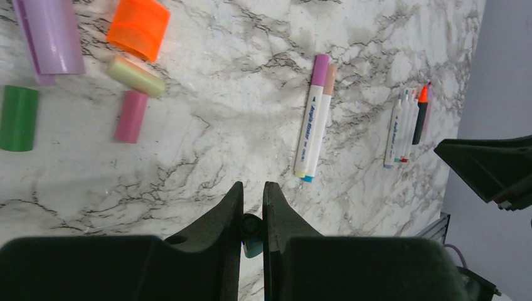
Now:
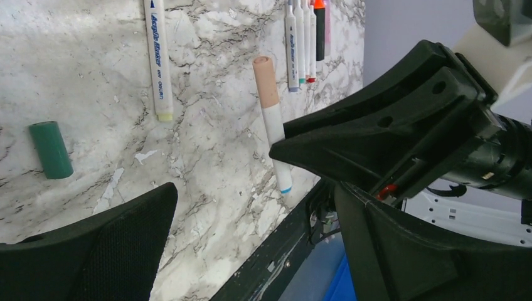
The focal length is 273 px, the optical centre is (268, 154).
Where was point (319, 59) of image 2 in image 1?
[414, 143]
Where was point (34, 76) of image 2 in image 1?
[245, 138]
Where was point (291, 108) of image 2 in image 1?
[381, 181]
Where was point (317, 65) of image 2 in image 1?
[412, 148]
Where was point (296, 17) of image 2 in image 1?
[403, 108]
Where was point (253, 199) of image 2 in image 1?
hidden
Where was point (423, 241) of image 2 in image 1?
on the gripper
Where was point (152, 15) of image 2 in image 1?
[312, 106]
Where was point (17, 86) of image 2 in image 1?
[236, 142]
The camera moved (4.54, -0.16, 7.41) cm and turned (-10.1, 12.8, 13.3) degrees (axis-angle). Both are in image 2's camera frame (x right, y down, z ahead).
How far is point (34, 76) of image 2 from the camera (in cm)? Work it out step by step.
Same point in image 1: (245, 138)
Lens distortion: small
Corrected for the turn = (245, 138) rotated by (10.1, -12.8, -13.3) degrees = (171, 101)
Parallax in x = 171 - 34 = 137 px
Pixels from centre = 171 - 268 = -97 px
Depth = (focal length * move right - pixels from centre * move ahead) / parallax = (273 * 4.54 - (-97) * 7.41) / 137 = (1239.42 - (-718.77)) / 137 = 1958.19 / 137 = 14.3 cm
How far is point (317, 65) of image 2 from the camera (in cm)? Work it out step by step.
Same point in image 1: (412, 148)
Lens distortion: small
Corrected for the turn = (412, 148) rotated by (10.1, -12.8, -13.3) degrees = (334, 77)
Parallax in x = 334 - 317 = 17 px
Pixels from centre = 334 - 268 = 66 px
Depth = (focal length * move right - pixels from centre * move ahead) / parallax = (273 * 4.54 - 66 * 7.41) / 17 = (1239.42 - 489.06) / 17 = 750.36 / 17 = 44.1 cm
